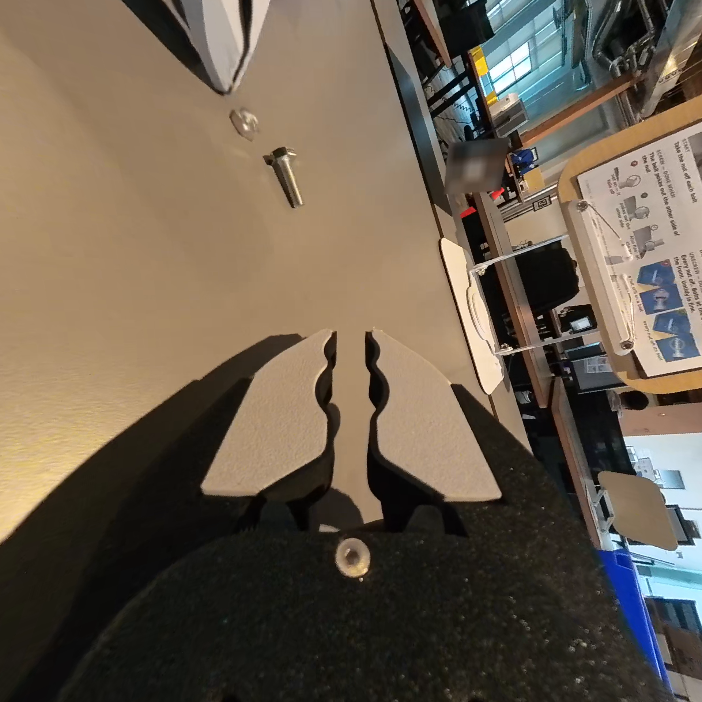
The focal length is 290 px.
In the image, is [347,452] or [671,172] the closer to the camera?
[347,452]

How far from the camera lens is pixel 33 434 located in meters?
0.075

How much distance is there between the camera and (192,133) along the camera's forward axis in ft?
0.442

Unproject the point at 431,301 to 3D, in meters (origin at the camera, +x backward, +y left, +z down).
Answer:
(-0.326, -0.090, -0.055)

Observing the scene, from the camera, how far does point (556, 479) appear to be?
1.506 m

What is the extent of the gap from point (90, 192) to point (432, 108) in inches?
227.96

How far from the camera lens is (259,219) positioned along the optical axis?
0.155 meters

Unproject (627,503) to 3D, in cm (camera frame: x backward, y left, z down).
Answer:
(-144.9, -136.2, 74.9)

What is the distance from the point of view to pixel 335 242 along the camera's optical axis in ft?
0.672

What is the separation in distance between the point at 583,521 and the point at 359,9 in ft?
6.868

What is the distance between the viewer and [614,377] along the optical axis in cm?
188.7

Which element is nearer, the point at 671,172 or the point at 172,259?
the point at 172,259

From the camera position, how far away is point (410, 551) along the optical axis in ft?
0.161

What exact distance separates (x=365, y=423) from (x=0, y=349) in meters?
0.152

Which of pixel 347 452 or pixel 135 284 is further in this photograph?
pixel 347 452

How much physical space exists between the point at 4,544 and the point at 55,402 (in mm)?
33

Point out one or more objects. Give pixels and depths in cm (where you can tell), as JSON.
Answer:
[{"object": "printed sheet", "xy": [638, 258], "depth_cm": 38.0}, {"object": "clear stand", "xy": [473, 315]}, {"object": "nut", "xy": [245, 122], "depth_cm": 16.2}, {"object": "bolt", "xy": [286, 178], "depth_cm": 17.1}]

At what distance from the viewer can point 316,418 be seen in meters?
0.079
